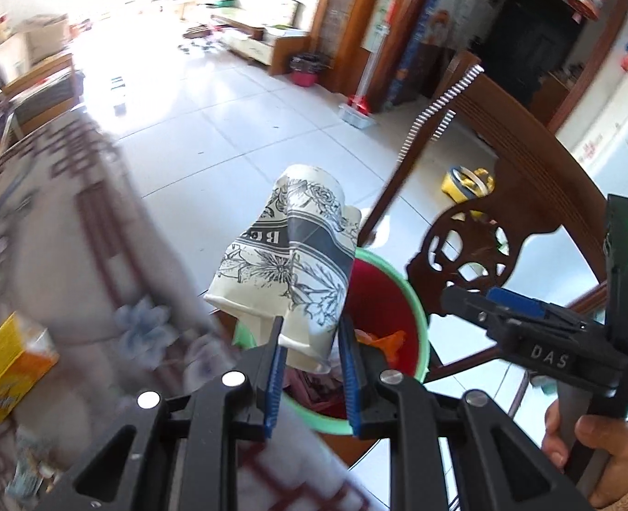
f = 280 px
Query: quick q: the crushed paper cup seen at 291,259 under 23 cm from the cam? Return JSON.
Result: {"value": true}
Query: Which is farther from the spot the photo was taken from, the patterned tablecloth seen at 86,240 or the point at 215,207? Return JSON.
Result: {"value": "point at 215,207"}
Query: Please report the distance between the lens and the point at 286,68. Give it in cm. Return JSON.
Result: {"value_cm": 209.8}
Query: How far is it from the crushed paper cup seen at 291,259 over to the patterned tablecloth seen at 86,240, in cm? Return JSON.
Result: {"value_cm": 27.6}
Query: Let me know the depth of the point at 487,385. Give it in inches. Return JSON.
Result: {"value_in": 41.5}
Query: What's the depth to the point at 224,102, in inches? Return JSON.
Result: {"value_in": 68.3}
